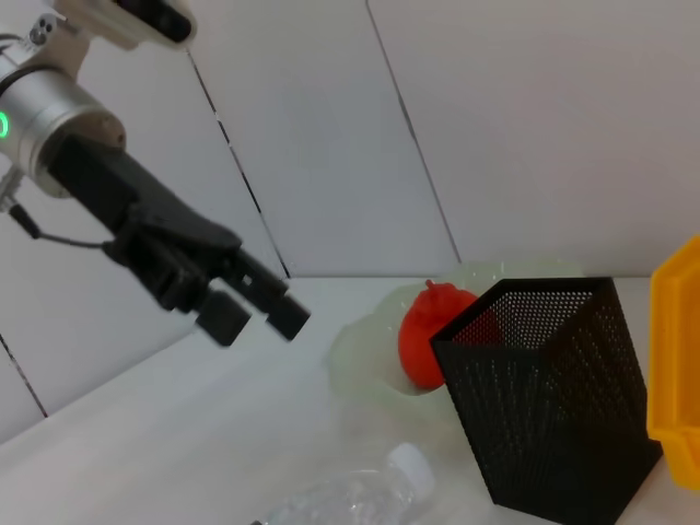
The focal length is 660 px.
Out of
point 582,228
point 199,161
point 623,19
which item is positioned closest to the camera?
point 623,19

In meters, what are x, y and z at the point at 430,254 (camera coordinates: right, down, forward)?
(0.088, -0.012, 0.796)

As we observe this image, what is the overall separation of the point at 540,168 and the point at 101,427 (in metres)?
0.559

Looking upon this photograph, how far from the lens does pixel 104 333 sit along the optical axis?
942mm

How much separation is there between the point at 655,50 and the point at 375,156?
0.354 m

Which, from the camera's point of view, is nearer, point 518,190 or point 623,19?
point 623,19

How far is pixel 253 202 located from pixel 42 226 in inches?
12.10

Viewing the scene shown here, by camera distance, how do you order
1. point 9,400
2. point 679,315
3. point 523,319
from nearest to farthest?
point 679,315, point 523,319, point 9,400

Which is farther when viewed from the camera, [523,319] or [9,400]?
[9,400]

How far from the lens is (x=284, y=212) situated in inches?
39.65

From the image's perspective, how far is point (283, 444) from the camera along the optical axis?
55.8 cm

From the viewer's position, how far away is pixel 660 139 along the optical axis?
0.520m

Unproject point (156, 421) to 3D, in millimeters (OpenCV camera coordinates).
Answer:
(-215, 169, 716)

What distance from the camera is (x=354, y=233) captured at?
2.927 ft

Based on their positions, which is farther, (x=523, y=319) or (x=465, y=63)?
(x=465, y=63)

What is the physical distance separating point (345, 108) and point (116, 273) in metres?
0.417

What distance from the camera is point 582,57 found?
0.535 m

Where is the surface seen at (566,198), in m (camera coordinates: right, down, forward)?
(0.192, -0.060, 0.611)

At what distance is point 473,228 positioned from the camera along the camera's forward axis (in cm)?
71.9

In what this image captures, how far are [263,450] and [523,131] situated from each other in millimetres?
366

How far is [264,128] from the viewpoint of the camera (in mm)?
936

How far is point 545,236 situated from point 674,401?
368 mm

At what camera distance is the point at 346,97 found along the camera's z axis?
0.773 metres
